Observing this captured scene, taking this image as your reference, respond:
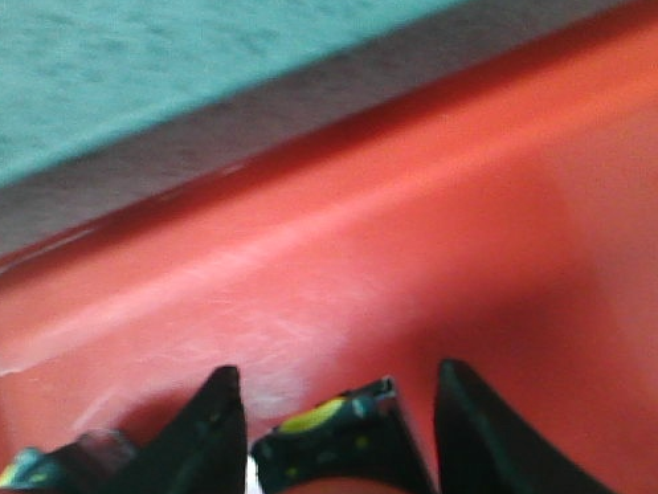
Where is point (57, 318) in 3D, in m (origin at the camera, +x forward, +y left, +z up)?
(0.218, 0.089, -0.024)

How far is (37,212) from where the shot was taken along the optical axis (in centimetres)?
15.1

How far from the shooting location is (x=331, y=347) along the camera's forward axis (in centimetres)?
20.9

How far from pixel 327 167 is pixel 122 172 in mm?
85

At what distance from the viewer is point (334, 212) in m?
0.217

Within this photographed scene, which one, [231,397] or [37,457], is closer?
[231,397]

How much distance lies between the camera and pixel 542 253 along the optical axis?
0.686 ft

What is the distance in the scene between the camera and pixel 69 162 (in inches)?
5.23

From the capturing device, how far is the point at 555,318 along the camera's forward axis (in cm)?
20.5

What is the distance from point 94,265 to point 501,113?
145 millimetres

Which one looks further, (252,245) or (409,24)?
(252,245)

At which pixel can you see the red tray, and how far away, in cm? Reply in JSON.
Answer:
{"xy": [554, 239], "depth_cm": 21.0}

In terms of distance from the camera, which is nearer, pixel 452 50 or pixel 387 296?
pixel 452 50

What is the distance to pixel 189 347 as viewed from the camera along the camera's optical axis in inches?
8.37

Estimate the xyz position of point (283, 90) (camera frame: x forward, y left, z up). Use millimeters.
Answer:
(138, 10, 33)

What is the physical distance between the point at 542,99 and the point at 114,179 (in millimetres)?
142

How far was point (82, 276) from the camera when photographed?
0.718 ft

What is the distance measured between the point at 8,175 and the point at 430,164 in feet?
0.430
